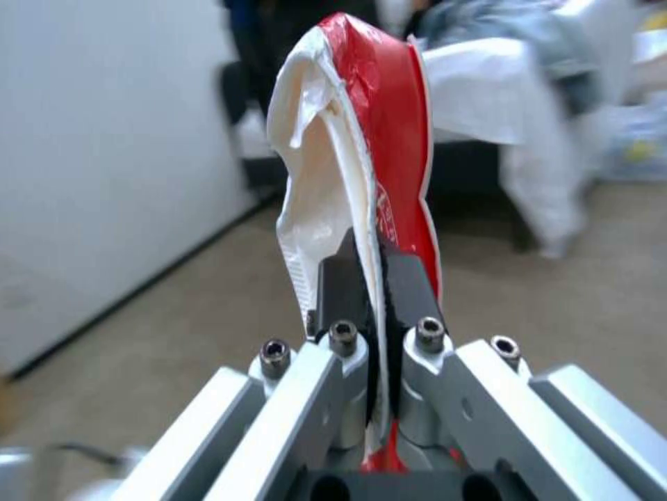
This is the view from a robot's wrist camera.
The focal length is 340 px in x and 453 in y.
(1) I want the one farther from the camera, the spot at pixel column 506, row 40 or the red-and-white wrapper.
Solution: the spot at pixel column 506, row 40
